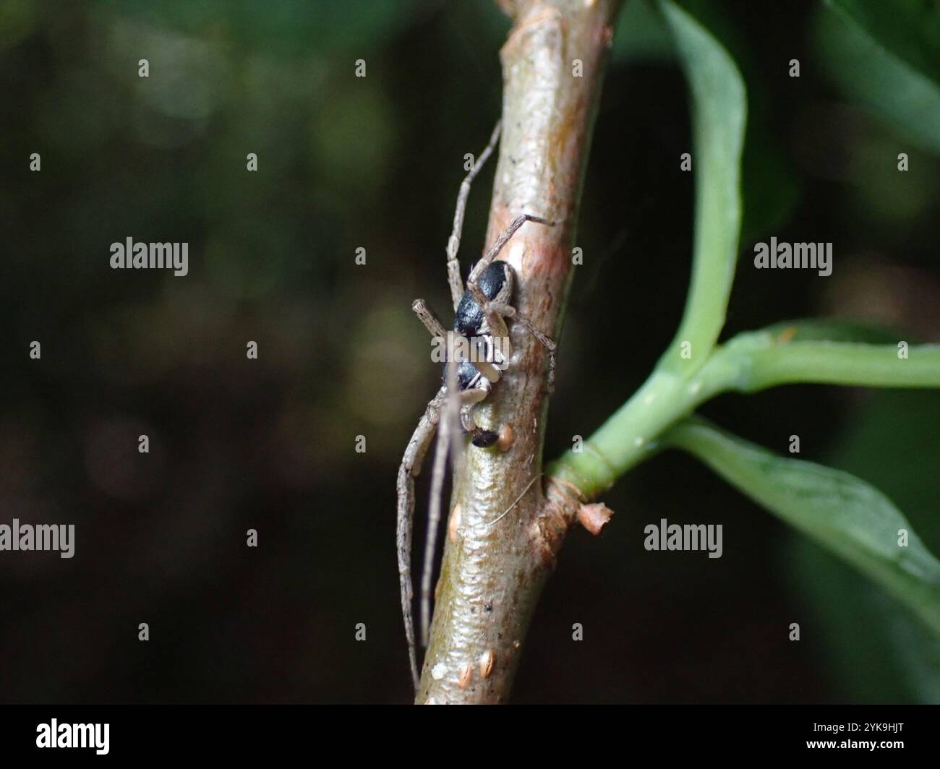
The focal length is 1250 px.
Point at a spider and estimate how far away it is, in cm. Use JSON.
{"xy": [457, 387], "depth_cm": 8.1}
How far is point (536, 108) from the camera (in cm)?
8.1
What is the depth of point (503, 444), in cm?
7.6
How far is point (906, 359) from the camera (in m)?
0.08
